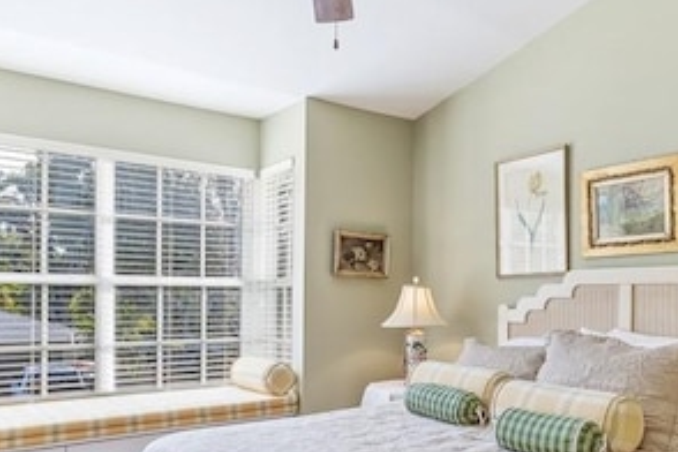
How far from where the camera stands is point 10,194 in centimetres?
390

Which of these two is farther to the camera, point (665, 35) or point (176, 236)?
point (176, 236)

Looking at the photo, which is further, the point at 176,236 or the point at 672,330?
the point at 176,236

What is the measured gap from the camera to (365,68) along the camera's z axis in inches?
152

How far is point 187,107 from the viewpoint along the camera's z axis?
4.54m

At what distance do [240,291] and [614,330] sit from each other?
2701 millimetres

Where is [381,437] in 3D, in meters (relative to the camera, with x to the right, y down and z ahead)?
(0.17, 0.81, 2.35)

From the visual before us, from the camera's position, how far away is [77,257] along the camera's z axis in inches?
161

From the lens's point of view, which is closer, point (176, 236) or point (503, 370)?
point (503, 370)

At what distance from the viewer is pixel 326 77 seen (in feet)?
12.9

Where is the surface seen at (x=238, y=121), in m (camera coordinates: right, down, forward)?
(-0.70, -0.73, 4.73)

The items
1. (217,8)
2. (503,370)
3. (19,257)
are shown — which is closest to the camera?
(503,370)

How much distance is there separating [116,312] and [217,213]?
0.99 metres

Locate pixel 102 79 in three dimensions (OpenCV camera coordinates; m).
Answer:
(-1.41, -0.87, 4.07)

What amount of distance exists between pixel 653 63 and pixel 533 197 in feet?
3.05

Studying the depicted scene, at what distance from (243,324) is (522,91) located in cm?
253

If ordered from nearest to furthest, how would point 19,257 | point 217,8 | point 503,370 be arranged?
point 503,370 → point 217,8 → point 19,257

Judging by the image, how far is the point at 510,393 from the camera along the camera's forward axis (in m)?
2.33

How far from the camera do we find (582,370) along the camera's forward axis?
2.41 meters

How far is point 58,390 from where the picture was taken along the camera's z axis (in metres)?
3.92

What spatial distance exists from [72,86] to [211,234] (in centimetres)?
127

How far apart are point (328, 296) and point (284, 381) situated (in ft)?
2.01

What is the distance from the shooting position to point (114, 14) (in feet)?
10.7
